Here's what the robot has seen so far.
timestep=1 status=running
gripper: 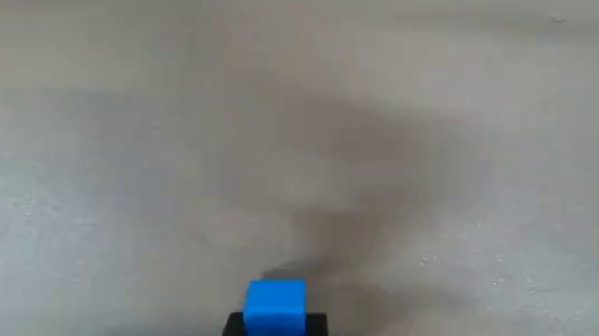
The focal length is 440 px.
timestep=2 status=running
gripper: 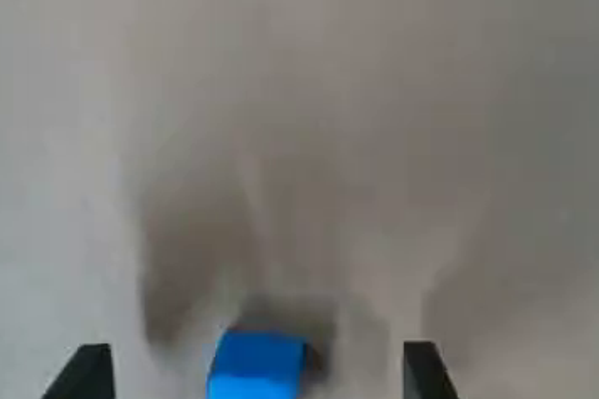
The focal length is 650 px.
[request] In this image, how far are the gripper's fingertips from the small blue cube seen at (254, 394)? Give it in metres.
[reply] Around 0.020 metres.
